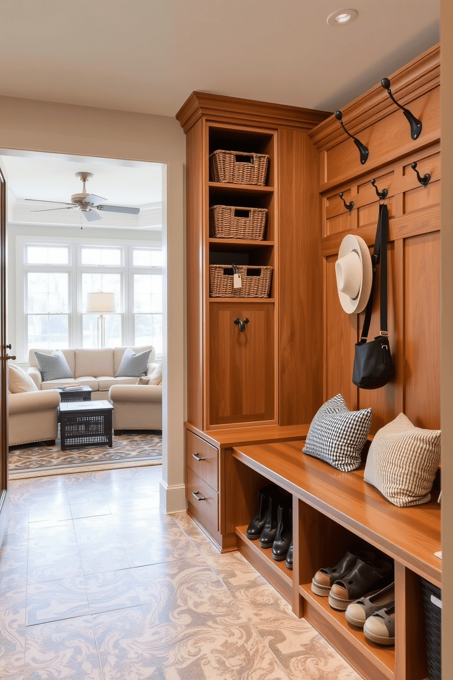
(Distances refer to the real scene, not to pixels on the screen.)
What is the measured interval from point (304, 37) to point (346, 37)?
19 cm

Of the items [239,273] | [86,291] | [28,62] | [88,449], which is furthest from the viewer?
[86,291]

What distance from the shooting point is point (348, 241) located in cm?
276

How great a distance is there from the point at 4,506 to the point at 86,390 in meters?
3.33

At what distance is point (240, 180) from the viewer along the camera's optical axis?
3.07 meters

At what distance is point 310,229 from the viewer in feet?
10.4

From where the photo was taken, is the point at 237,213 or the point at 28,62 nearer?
the point at 28,62

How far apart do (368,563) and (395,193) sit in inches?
64.9

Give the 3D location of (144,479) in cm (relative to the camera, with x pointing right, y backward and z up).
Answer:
(-66, -413, -112)

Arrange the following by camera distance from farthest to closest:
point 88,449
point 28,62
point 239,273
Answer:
point 88,449
point 239,273
point 28,62

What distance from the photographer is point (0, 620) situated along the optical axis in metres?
2.14

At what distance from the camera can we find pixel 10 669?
5.99ft

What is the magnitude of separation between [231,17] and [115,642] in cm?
256

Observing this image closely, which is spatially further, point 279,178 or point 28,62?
point 279,178

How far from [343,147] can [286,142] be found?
0.37 m

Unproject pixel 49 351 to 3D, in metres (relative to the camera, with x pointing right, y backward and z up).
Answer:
(-2.53, -7.35, -0.16)

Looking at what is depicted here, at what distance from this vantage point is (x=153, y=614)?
2.16 m

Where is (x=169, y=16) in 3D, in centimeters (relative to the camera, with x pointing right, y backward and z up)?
(-24, -215, 135)

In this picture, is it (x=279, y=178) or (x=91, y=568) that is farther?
(x=279, y=178)

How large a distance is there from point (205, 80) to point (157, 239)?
559 cm

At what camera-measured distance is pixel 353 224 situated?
112 inches

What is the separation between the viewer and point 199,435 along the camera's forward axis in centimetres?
304

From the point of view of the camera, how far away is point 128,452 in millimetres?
5051
